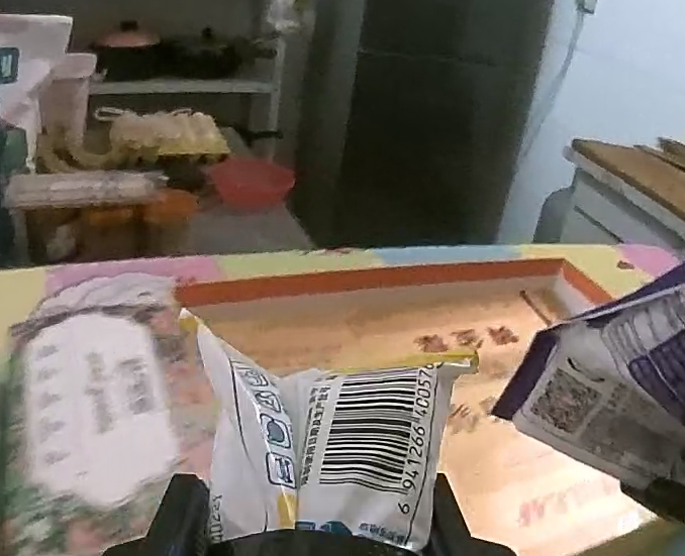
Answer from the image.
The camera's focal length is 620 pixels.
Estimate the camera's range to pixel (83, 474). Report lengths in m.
0.19 m
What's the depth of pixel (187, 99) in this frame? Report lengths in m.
1.99 m
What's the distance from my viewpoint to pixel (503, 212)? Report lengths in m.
2.37 m
